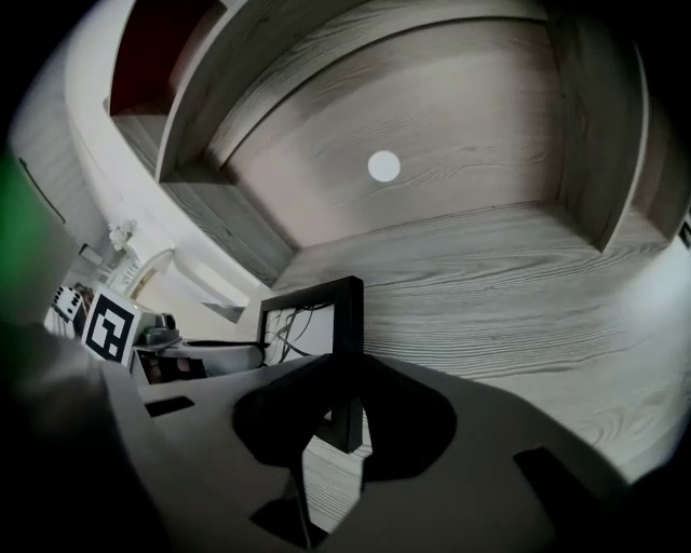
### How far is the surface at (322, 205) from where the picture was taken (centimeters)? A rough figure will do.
That's 31 centimeters.

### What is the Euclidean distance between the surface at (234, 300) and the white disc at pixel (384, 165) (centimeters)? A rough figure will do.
It comes to 122 centimeters.

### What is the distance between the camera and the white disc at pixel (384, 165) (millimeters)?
Around 220 millimeters.

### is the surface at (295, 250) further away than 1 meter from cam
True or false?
false

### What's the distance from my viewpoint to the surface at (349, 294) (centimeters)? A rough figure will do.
Approximately 11 centimeters.

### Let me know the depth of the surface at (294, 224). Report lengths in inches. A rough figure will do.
Approximately 15 inches.

